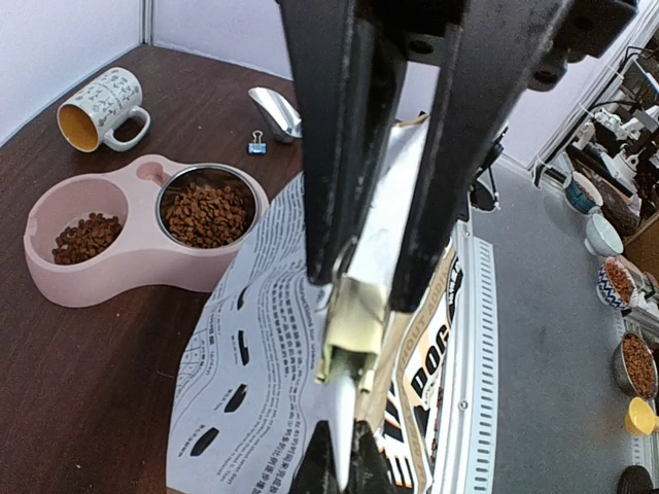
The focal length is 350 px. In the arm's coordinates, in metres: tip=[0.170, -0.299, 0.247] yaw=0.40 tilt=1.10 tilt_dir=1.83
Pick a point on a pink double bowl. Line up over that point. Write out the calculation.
Pink double bowl: pixel (145, 256)
Going straight down, the gripper lands at: (274, 466)
Offset right in the picture ≈ -0.154 m
Offset up in the picture ≈ 0.174 m
Picture right, in the arm's axes = (cos(yaw), sin(yaw)) = (cos(0.40), sin(0.40)) = (0.921, 0.389)
Picture up, in the arm's axes = (-sin(yaw), cos(yaw)) = (-0.389, 0.921)
Move = offset right × picture right + offset up × picture up = -0.154 × (0.921, 0.389) + 0.174 × (-0.389, 0.921) = (-0.210, 0.100) m
Target = tip + move = (0.170, -0.299) + (-0.210, 0.100) = (-0.040, -0.199) m
Distance to move = √((-0.210)² + 0.100²) = 0.233 m
Lined up already (within 0.02 m)? 0.233 ≥ 0.02, so no
